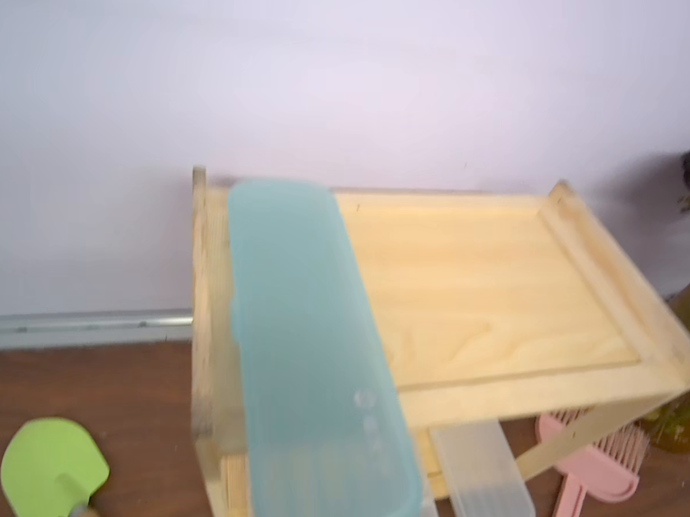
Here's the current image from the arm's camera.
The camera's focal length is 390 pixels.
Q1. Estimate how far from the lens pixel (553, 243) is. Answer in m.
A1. Measured from the camera, pixel (553, 243) is 0.303 m away.

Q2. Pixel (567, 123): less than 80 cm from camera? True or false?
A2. True.

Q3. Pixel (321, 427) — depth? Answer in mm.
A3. Looking through the camera, pixel (321, 427) is about 159 mm away.

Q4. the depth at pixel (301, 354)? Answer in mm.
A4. The camera sees pixel (301, 354) at a depth of 179 mm.

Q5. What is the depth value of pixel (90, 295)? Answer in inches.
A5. Pixel (90, 295) lies at roughly 16.7 in from the camera.

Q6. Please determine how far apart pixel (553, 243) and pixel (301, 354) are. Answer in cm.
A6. From pixel (553, 243) to pixel (301, 354) it is 22.1 cm.

